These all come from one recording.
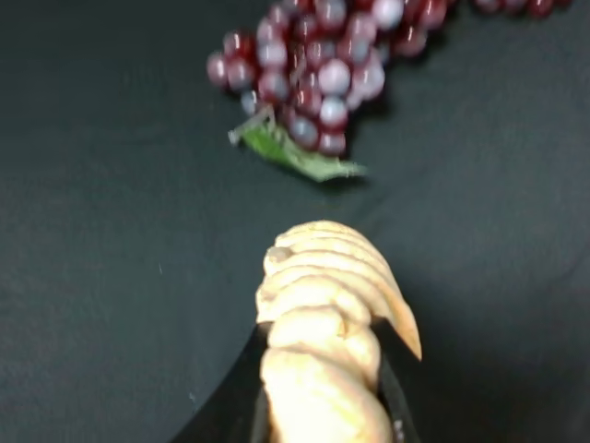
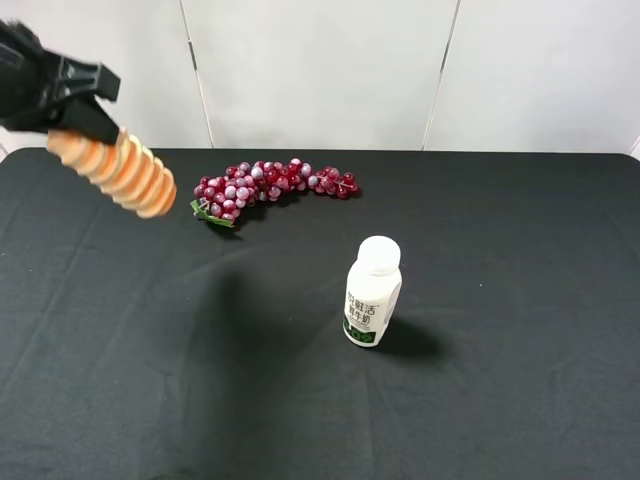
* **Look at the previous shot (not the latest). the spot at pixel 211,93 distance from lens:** 0.358 metres
